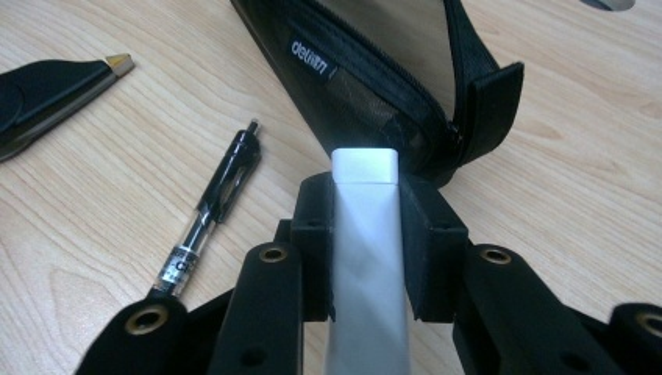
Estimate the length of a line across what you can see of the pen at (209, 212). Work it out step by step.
Real span: about 1.3 cm
Edges: (197, 205), (223, 220)
Span in the image = sqrt((223 - 197)^2 + (220 - 205)^2) = 30 px
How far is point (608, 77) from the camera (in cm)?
22.2
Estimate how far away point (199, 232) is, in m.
0.15
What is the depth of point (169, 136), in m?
0.18
